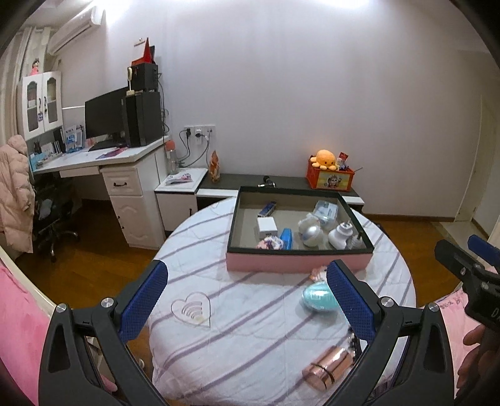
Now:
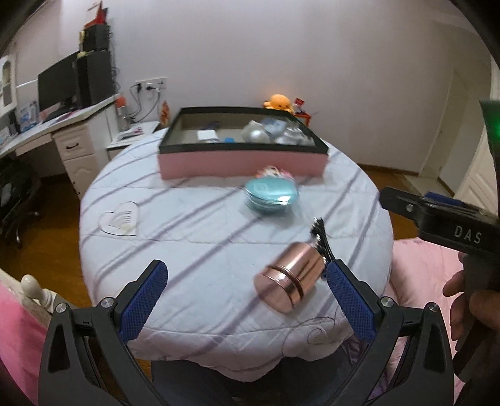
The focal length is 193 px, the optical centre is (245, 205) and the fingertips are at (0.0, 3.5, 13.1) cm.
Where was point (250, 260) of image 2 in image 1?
[300, 353]
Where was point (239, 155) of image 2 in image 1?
[298, 258]
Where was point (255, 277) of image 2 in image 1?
[303, 370]
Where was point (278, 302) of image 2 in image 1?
[316, 382]
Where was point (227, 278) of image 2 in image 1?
[282, 366]
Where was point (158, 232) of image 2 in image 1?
[229, 326]
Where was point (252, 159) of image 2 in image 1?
[309, 261]
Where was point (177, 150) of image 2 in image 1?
[244, 252]
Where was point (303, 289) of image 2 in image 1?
[334, 378]
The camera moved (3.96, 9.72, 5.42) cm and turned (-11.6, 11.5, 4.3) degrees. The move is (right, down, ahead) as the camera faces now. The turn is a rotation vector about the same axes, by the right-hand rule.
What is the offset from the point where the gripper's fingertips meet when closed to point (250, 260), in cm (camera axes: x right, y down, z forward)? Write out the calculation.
Match in image 1: (300, 353)
Lens distortion: too large to triangulate
Estimated depth ≈ 19.6 cm
Right of the camera = (x - centre x) · depth / focal length = (250 - 245) · 19.6 / 193 = 0.5 cm
Down from the camera = (y - centre y) · depth / focal length = (260 - 205) · 19.6 / 193 = 5.6 cm
Offset = (right, down, depth) - fingertips = (0.5, 5.6, 19.6) - (0.0, 3.5, 13.1) = (0.5, 2.1, 6.5) cm
Would the fingertips close on that exact spot? no
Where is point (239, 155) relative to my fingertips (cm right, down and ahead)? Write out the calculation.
Match in image 1: (298, 258)
Lens distortion: too large to triangulate
Estimated depth ≈ 28.6 cm
Right of the camera ≈ -0.8 cm
Down from the camera ≈ -7.7 cm
Offset = (right, down, depth) - fingertips = (-0.8, -7.7, 28.6) - (0.0, 3.5, 13.1) = (-0.8, -11.2, 15.5) cm
Would the fingertips close on that exact spot? no
